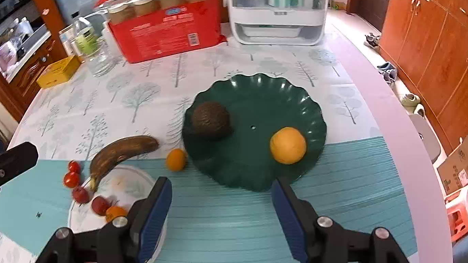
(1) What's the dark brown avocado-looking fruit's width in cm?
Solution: Approx. 6.0 centimetres.
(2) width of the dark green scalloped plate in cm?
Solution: Approx. 23.6 centimetres.
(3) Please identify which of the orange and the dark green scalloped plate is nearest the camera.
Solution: The orange.
